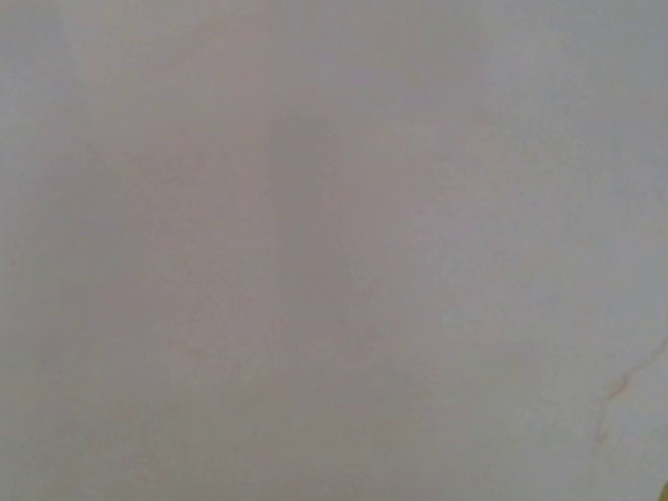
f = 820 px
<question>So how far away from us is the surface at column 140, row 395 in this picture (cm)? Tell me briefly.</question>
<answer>The depth is 18.4 centimetres.</answer>
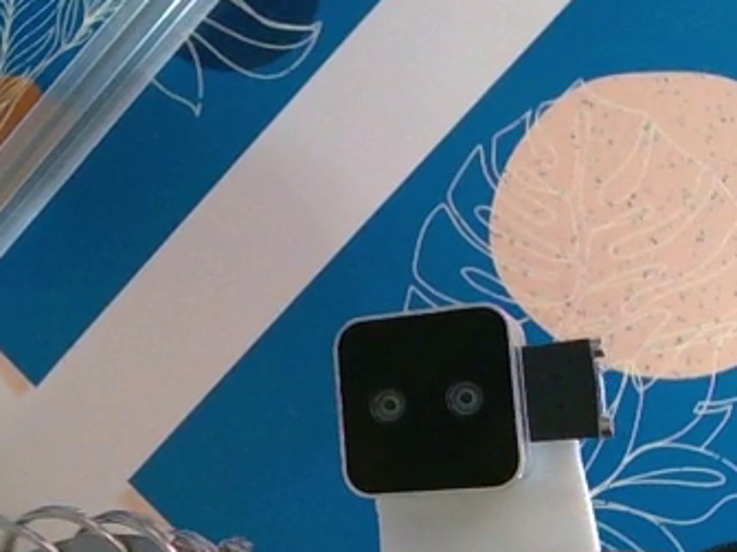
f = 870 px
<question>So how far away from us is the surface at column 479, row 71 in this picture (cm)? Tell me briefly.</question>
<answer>The depth is 68.5 centimetres.</answer>
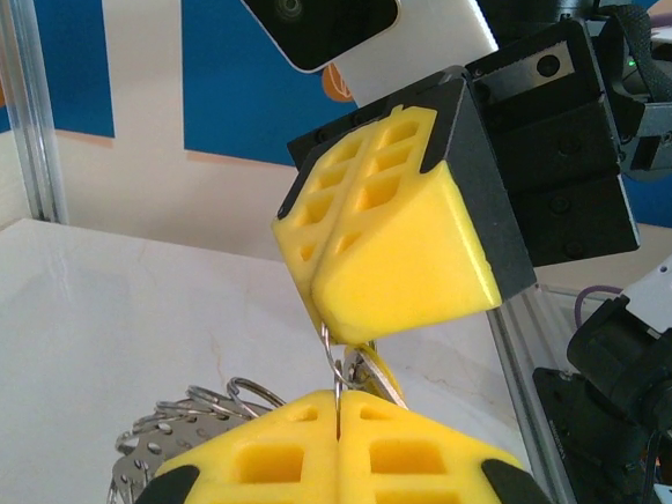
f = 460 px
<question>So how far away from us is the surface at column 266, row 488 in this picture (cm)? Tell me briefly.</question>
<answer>The depth is 5.9 centimetres.</answer>
